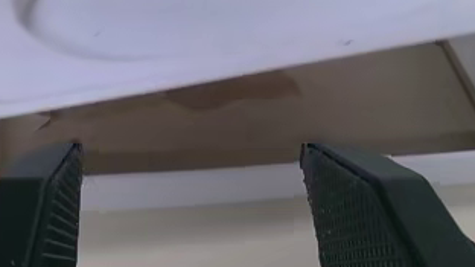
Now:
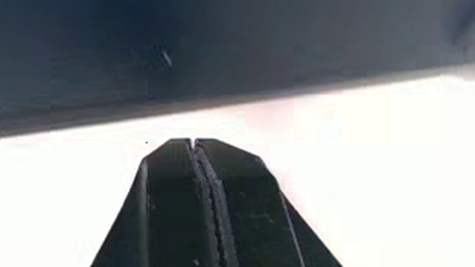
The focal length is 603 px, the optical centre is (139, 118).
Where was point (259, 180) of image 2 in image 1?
on the gripper
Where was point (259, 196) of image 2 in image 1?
on the gripper
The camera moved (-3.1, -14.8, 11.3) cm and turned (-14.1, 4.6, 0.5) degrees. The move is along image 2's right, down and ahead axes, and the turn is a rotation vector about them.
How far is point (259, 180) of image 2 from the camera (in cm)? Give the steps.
In image 1: it moves with the camera, so can't triangulate
Depth by eye ~ 7.7 cm
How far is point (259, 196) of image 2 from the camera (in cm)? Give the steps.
In image 1: it moves with the camera, so can't triangulate
Depth by eye ~ 7.4 cm
